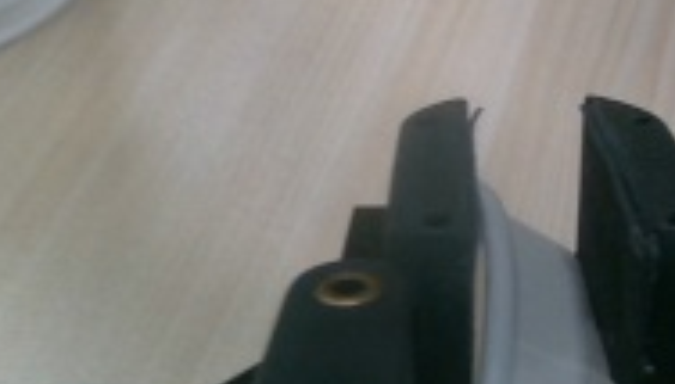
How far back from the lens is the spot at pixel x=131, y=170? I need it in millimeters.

177 mm, roughly.

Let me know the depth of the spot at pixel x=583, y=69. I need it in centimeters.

Depth: 20.8 cm.

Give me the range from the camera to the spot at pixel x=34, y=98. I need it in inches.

Roughly 7.1 in from the viewpoint.

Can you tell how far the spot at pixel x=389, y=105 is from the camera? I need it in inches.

About 7.6 in.

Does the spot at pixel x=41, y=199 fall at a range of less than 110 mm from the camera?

nope

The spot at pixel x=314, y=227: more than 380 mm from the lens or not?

nope

